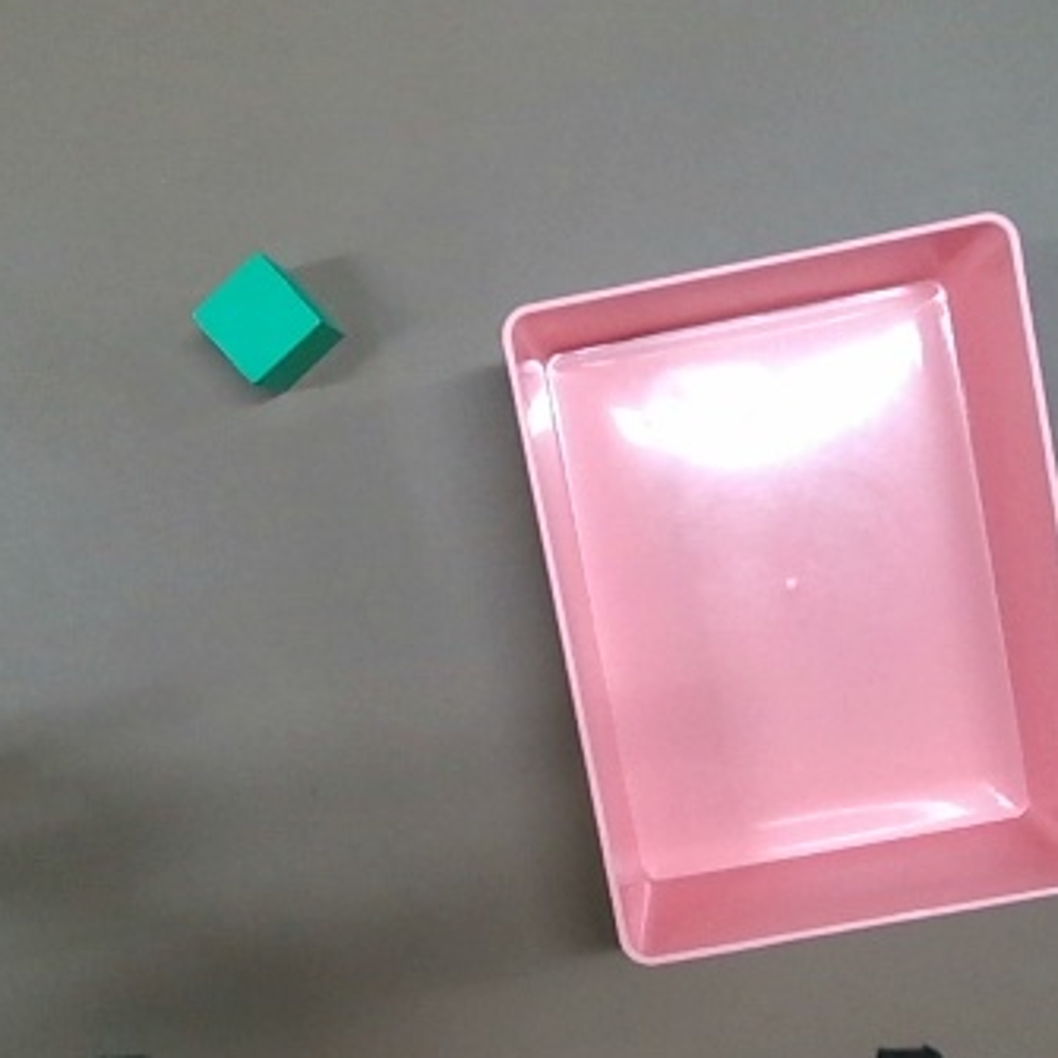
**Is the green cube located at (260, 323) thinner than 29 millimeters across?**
no

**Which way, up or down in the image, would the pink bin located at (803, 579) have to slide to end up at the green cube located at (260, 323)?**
up

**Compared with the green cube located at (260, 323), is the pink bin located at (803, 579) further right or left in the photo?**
right

